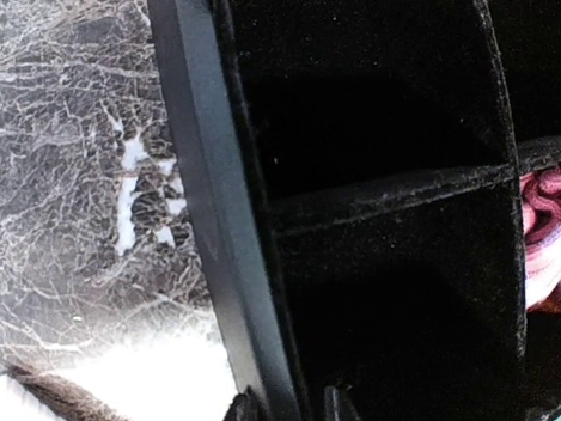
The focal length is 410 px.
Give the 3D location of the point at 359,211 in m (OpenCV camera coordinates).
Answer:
(0.019, 0.000, 0.096)

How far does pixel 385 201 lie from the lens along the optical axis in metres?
0.097

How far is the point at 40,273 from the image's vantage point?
0.398 feet

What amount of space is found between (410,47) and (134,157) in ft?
0.325

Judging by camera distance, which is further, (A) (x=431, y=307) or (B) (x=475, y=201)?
(A) (x=431, y=307)

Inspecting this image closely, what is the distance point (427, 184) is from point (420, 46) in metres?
0.052

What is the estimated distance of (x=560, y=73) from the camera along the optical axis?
0.475ft

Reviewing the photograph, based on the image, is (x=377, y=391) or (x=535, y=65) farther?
(x=535, y=65)

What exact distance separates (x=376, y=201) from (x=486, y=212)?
46 mm

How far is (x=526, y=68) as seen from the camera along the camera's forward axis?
0.516ft

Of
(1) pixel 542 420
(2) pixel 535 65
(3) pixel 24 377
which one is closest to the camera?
(1) pixel 542 420

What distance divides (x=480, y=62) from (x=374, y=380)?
105 millimetres

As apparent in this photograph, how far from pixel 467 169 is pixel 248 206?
74 mm

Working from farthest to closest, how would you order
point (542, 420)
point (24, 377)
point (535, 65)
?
point (535, 65) > point (24, 377) > point (542, 420)

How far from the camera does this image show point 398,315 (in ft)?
0.489

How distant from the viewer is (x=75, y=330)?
12.7 centimetres

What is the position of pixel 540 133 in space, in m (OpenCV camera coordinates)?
(0.117, -0.034, 0.157)

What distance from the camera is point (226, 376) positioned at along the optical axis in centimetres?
14.5

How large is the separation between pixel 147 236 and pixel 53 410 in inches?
3.08

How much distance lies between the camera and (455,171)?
0.112 m

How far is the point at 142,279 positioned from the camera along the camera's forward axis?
5.22 inches

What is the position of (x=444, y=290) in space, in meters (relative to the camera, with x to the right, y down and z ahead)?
(0.060, 0.030, 0.142)

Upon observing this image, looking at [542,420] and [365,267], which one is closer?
[542,420]
